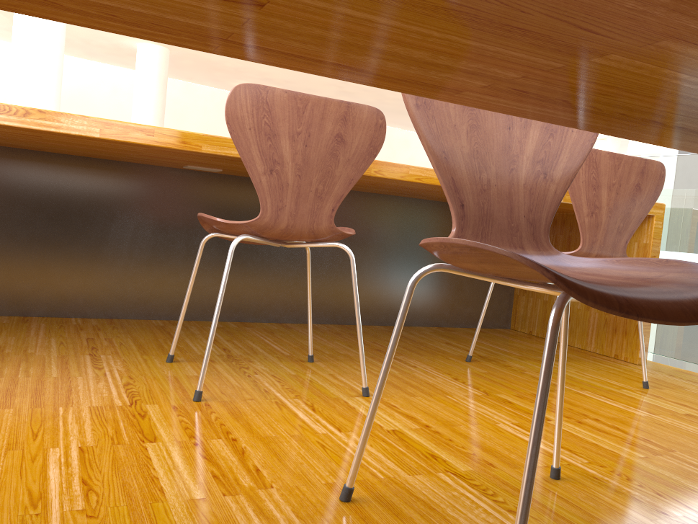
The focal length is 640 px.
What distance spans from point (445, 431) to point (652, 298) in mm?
713

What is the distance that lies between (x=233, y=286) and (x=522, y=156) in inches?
63.9

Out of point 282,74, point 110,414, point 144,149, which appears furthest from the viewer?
point 282,74

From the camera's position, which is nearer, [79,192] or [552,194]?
[552,194]

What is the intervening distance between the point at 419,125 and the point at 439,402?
2.80 feet

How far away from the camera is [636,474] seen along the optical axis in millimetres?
1188

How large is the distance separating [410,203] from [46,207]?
1.41 meters

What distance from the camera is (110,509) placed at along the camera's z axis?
85 cm

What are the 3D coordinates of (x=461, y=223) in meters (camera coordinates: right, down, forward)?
(0.17, -0.06, 0.94)

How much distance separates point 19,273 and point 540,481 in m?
1.79

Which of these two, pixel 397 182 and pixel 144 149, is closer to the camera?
pixel 144 149

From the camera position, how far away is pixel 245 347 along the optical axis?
6.58 ft

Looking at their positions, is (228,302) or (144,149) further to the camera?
(228,302)

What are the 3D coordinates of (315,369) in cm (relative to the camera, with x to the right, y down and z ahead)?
(-9, 30, 179)

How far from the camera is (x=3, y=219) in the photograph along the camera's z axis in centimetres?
210

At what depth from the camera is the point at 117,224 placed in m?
2.25

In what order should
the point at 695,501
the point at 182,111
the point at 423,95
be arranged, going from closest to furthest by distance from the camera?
the point at 423,95 → the point at 695,501 → the point at 182,111

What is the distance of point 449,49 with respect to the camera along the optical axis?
1.71 ft

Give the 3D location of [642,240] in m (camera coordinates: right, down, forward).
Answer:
(1.10, -0.08, 2.39)

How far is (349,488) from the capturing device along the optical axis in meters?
0.94

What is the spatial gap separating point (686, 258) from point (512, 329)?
34.2 inches

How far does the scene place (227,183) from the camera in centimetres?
240

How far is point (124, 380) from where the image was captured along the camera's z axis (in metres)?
1.49
